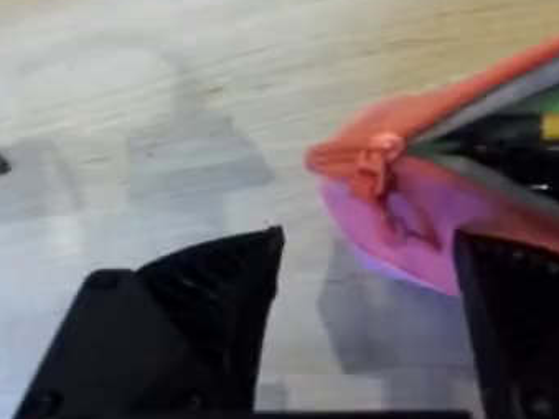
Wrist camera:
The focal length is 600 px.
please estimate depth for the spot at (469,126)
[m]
0.208 m
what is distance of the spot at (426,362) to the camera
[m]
0.266 m
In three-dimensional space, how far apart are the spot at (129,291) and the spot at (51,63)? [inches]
10.7 in
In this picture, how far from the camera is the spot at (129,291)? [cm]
15.1 cm
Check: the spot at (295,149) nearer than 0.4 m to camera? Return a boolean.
true
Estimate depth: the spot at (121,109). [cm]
35.5 cm
